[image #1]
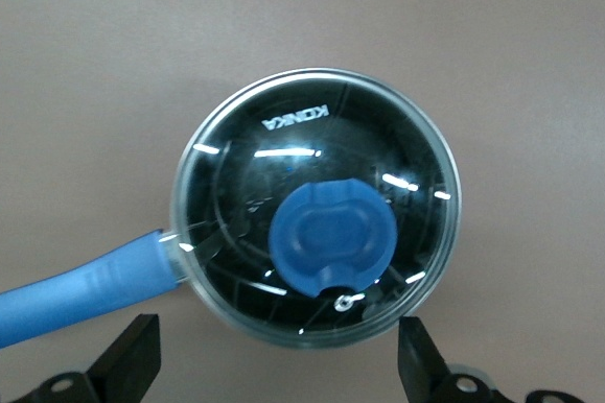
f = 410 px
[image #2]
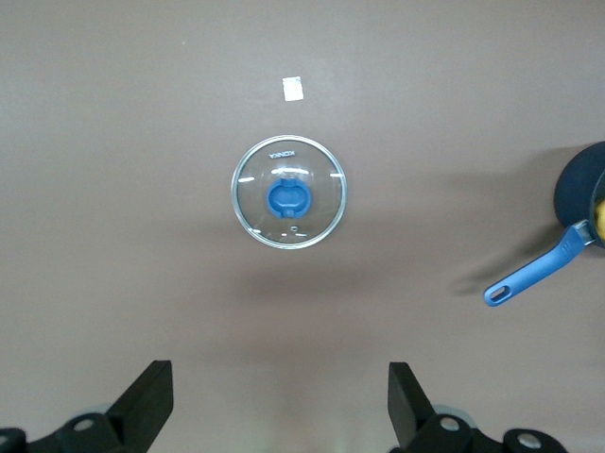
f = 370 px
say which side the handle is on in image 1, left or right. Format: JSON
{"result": "left"}
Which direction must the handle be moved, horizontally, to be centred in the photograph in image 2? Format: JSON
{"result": "left"}
